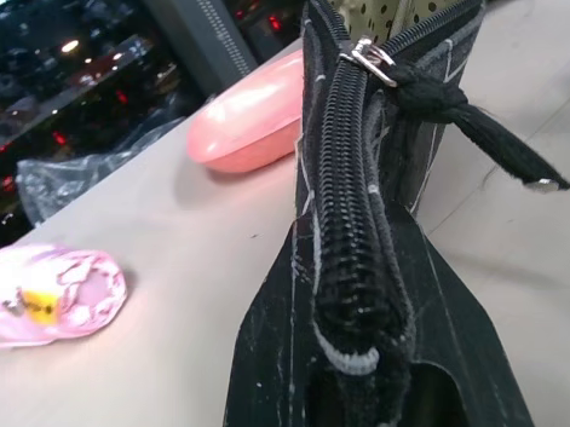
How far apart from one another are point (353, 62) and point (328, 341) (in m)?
0.05

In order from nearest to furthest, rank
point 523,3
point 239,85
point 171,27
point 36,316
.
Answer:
1. point 36,316
2. point 523,3
3. point 239,85
4. point 171,27

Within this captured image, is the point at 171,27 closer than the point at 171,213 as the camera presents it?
No

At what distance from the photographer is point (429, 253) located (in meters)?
0.07

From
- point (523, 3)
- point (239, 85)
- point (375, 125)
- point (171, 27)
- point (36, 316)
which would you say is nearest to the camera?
point (375, 125)

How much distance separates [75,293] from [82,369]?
4.1 cm

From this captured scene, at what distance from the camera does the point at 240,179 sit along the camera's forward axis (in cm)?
35.8

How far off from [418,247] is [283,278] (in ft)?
0.07

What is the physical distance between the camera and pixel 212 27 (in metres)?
0.75

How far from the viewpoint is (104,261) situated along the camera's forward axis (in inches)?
11.44

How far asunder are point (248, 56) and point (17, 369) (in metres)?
0.63

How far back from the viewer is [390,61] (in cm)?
9.2

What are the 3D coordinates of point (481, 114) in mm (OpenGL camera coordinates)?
(37, 19, -88)

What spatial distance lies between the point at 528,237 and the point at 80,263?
233 millimetres

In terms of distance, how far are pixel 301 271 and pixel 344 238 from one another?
0.01m

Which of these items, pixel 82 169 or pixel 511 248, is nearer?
pixel 511 248

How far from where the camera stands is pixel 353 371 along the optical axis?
0.191 ft

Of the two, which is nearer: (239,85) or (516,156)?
(516,156)

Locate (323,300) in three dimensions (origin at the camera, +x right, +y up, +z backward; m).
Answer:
(0.005, -0.011, -0.059)

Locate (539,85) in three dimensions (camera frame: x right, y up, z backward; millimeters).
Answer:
(139, 70, -253)

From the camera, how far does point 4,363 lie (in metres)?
0.31

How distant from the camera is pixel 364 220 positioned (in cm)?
6.3

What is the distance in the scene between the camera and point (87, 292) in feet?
0.91
